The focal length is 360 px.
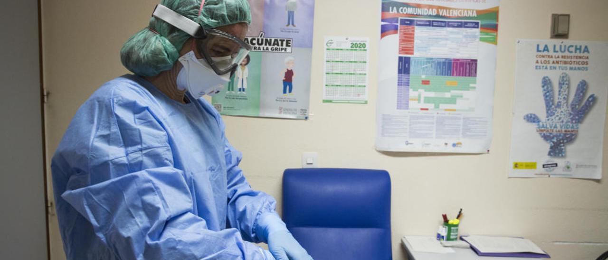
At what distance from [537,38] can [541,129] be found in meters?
0.45

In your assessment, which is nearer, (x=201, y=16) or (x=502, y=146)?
(x=201, y=16)

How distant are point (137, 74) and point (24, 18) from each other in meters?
1.16

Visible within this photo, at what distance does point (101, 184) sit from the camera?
2.19 feet

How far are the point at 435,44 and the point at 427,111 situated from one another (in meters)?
0.33

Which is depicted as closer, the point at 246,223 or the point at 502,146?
the point at 246,223

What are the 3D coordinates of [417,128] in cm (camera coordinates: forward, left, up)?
(181, -57, 1)

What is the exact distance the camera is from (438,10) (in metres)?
1.76

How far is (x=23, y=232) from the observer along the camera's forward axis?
1.65 meters

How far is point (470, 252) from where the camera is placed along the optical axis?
1681 millimetres

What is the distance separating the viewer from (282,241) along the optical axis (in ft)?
3.32

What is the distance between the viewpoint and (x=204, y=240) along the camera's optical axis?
724mm

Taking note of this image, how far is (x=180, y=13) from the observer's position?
86cm

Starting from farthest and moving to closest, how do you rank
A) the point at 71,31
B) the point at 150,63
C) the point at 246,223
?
the point at 71,31 → the point at 246,223 → the point at 150,63

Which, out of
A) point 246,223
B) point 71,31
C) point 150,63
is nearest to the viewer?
point 150,63

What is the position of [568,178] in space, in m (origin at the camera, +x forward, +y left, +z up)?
(1.85, -1.35, -0.25)

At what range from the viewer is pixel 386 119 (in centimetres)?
180

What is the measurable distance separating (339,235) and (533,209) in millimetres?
1045

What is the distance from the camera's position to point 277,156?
1821 millimetres

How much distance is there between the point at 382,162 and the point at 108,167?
138 cm

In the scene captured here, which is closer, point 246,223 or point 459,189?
point 246,223

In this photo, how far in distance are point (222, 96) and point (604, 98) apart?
1.91m

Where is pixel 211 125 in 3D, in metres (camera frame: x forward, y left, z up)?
(1.05, 0.27, 0.01)
